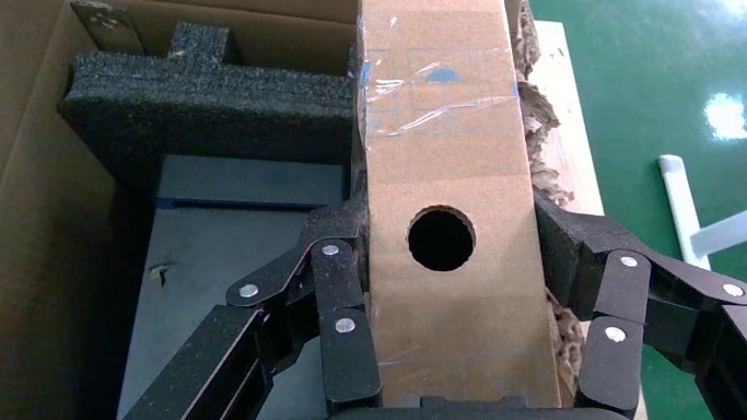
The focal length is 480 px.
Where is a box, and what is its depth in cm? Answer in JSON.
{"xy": [458, 307], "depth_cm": 13.2}
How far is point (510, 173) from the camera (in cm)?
14.6
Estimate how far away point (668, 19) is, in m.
1.94
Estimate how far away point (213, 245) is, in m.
0.40
